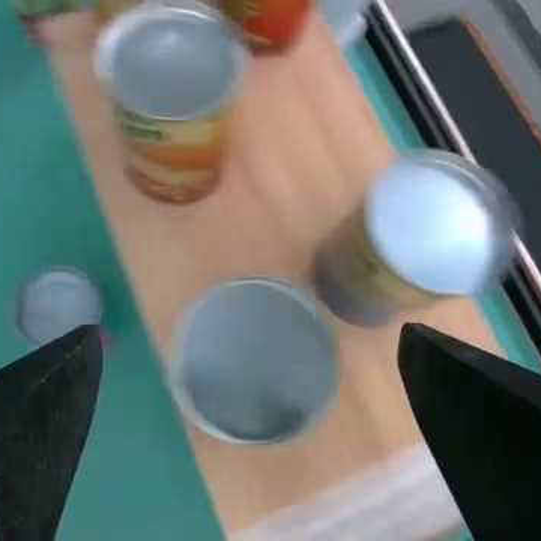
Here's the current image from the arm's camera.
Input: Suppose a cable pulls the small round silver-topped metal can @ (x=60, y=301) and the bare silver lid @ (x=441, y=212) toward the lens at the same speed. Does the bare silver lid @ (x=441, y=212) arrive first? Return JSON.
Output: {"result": "yes"}
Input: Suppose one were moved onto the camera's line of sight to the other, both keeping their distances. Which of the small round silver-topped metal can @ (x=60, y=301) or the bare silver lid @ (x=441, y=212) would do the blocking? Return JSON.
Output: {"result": "the bare silver lid"}
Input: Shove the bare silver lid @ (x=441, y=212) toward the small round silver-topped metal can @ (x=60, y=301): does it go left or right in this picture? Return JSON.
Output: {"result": "left"}
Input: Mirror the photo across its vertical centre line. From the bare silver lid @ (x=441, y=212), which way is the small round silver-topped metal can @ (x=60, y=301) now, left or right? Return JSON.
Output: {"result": "right"}
